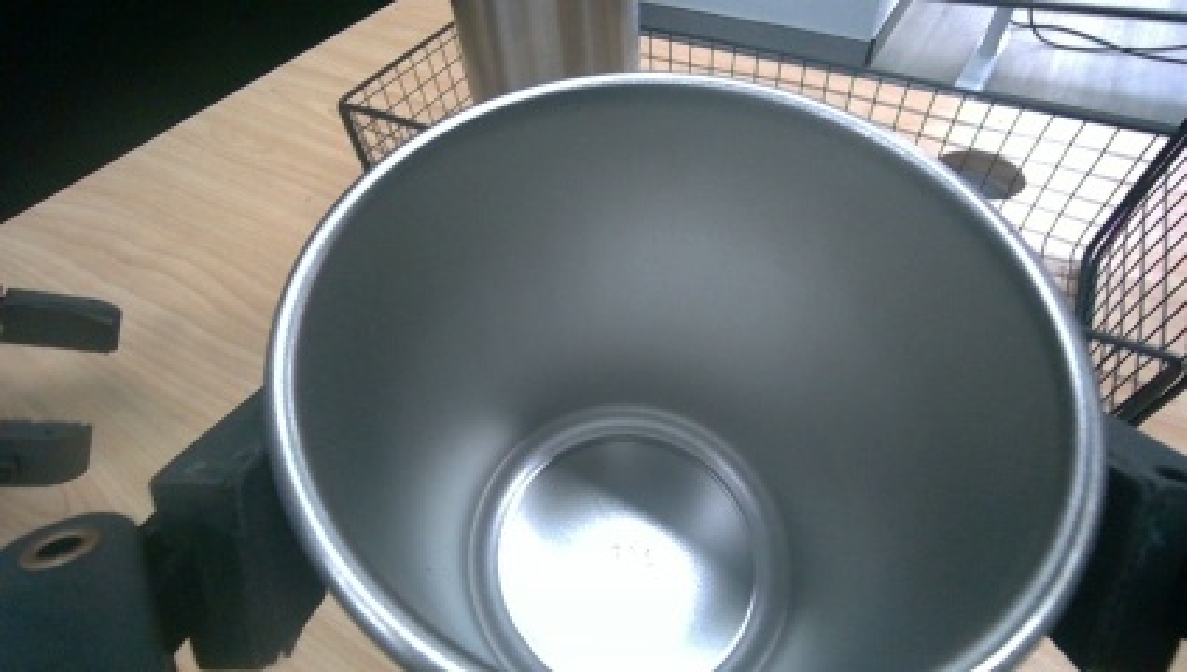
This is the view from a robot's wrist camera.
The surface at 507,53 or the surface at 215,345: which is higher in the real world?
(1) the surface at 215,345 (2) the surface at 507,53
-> 2
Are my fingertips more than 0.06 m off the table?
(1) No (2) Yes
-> 2
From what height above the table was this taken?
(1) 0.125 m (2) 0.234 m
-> 2
